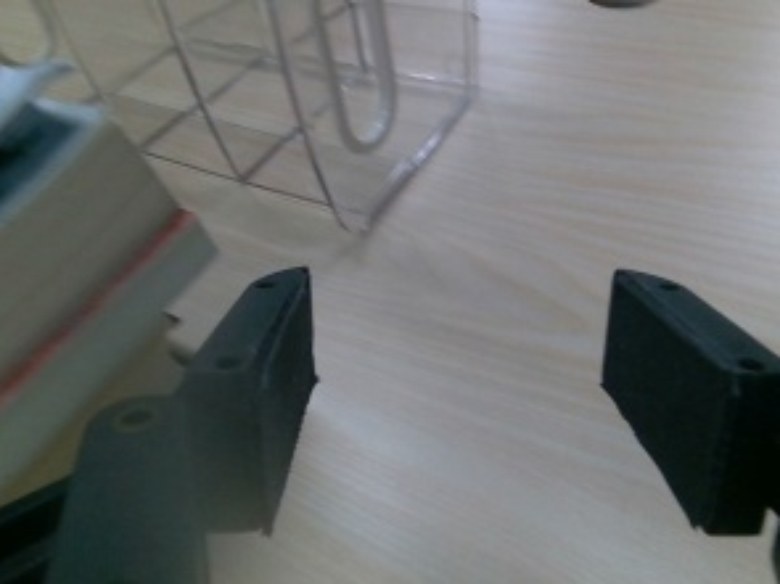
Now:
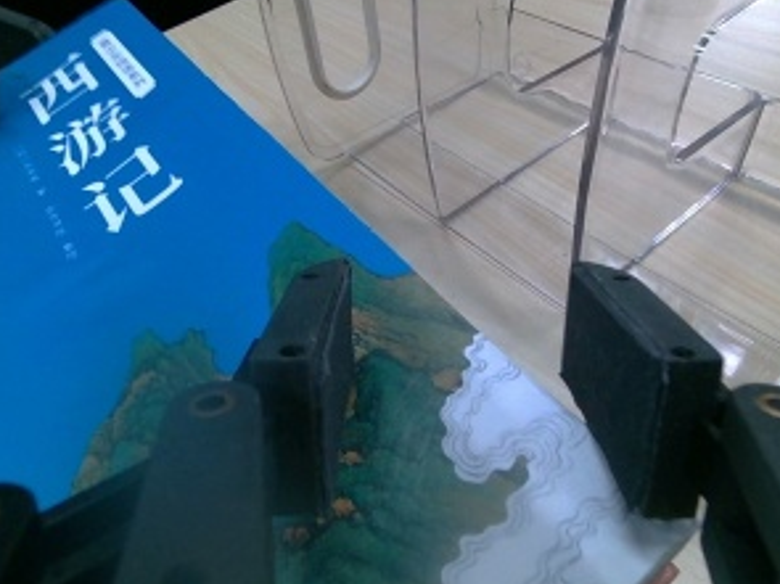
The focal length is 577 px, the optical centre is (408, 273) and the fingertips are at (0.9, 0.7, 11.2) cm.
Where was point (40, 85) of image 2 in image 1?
out of view
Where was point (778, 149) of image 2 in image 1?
[398, 48]
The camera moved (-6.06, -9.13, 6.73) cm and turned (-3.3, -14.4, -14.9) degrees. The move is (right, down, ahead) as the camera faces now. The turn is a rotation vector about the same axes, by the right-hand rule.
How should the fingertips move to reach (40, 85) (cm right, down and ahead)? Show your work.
Match in image 1: out of view, so can't triangulate
Depth ≈ 19.1 cm
Right of the camera = (x - centre x) × depth / focal length = (40 - 408) × 19.1 / 577 = -12.2 cm
Down from the camera = (y - centre y) × depth / focal length = (85 - 273) × 19.1 / 577 = -6.2 cm
From the fingertips = (right, down, depth) - fingertips = (-12.2, -6.2, 19.1) - (0.9, 0.7, 11.2) = (-13.1, -6.9, 7.9) cm
If I closed now, would that point be between the fingertips? no
